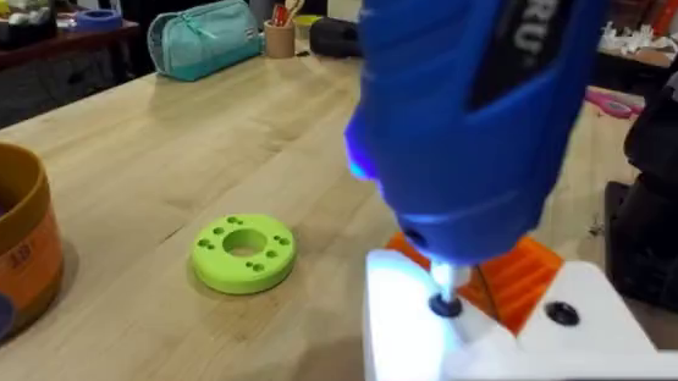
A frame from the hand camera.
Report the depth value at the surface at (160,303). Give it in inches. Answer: About 13.9 in.
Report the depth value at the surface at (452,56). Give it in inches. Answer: About 3.7 in.
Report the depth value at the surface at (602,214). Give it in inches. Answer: About 19.5 in.
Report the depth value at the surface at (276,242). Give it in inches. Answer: About 15.3 in.
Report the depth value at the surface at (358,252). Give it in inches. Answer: About 16.4 in.
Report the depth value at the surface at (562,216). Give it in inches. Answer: About 19.1 in.
